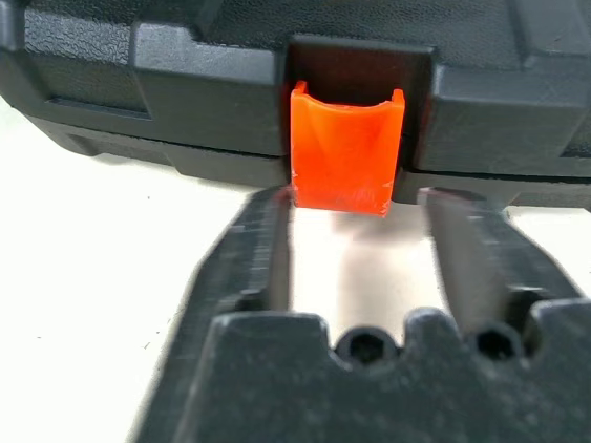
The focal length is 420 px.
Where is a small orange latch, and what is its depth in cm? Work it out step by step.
Location: (343, 144)
Edge pixels: (290, 145), (397, 153)
Span in the image = √((397 - 290)² + (153 - 145)²) = 107 px
Real span ≈ 2.6 cm
Distance = focal length × real span / span in the image = 420 × 2.6 / 107 = 10.2 cm
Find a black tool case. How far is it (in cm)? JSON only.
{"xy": [530, 60], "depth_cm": 9.3}
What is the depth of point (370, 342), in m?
0.060
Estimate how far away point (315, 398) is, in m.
0.049
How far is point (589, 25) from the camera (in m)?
0.101
